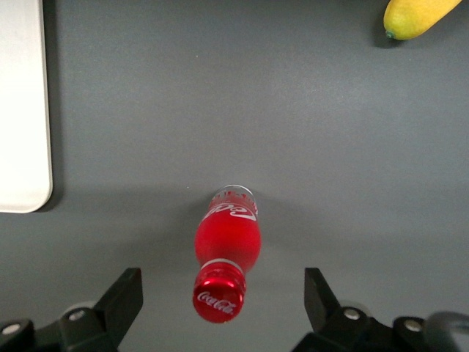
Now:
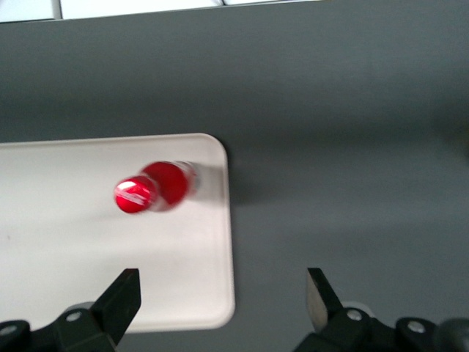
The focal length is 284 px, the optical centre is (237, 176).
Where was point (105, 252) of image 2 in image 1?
out of view
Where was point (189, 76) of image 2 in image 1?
out of view
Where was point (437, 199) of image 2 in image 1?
[323, 82]
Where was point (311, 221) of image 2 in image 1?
[154, 93]
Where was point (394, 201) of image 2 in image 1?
[266, 79]
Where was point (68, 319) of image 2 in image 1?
on the gripper
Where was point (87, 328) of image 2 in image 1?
on the gripper
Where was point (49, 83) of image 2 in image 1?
out of view
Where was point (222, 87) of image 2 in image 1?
out of view
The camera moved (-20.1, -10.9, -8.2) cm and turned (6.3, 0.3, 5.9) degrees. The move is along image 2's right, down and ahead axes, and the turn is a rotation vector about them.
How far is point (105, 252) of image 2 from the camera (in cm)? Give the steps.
Same point in image 1: out of view, so can't triangulate
Depth by eye ≈ 39.0 cm
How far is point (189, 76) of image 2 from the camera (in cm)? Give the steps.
Same point in image 1: out of view, so can't triangulate
Depth by eye ≈ 38.2 cm
